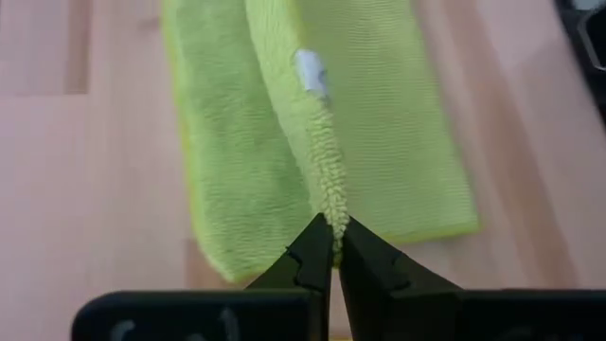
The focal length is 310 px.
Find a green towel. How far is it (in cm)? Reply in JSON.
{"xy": [266, 156], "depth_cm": 14.8}
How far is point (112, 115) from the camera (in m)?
0.153
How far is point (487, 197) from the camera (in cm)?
17.7
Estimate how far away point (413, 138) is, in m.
0.176
